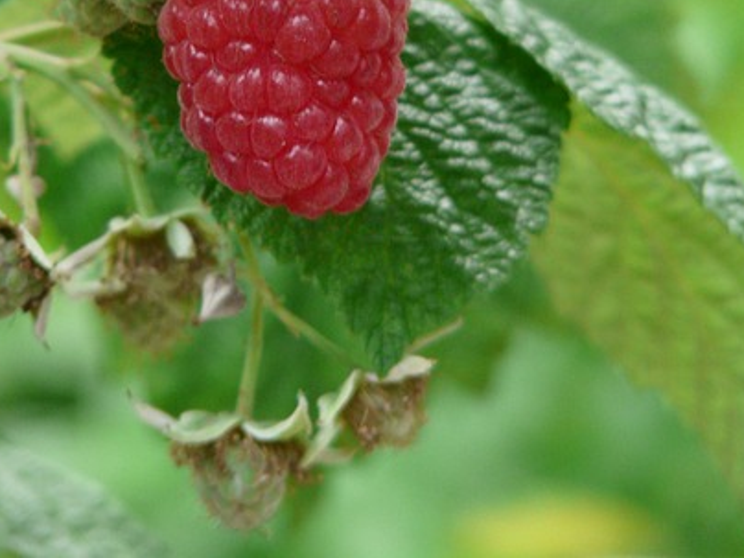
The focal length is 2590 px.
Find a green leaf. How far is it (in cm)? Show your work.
Position in the image: (420, 186)
Opposite edges: (151, 161), (549, 179)
Apparent size = √((549 − 151)² + (179 − 161)²) = 398 px
True size ≈ 3.5 cm
Distance from the camera = focal length × true size / apparent size = 2590 × 3.5 / 398 = 22.8 cm
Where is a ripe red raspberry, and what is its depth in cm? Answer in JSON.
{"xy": [288, 59], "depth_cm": 20.7}
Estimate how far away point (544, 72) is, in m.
0.242
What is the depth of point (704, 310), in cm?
26.9
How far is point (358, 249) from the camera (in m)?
0.225
